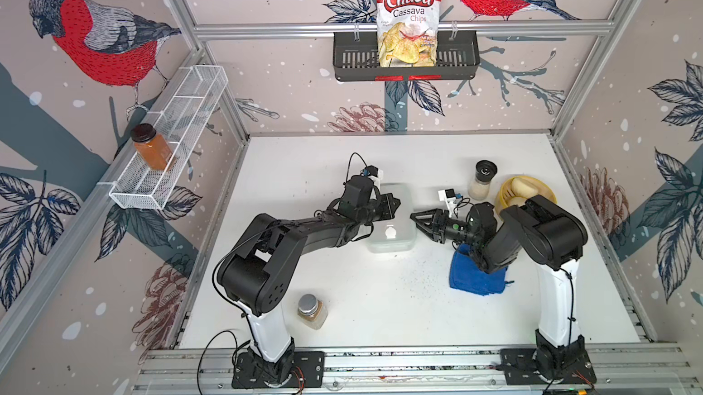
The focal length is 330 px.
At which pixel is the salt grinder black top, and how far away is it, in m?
(486, 170), 0.977 m
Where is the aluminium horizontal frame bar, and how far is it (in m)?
(201, 30), 0.942 m
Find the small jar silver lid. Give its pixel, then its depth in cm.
(308, 304), 74.0 cm
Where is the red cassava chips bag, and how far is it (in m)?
(407, 2), 0.865 m
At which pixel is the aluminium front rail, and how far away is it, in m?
(209, 368), 0.761 m
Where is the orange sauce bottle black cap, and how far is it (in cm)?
(151, 148), 67.3 cm
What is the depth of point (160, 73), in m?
0.841
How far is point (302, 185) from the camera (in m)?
1.078
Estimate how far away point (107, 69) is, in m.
0.683
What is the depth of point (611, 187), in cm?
99.3
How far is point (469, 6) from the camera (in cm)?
94.4
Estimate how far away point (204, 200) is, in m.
1.030
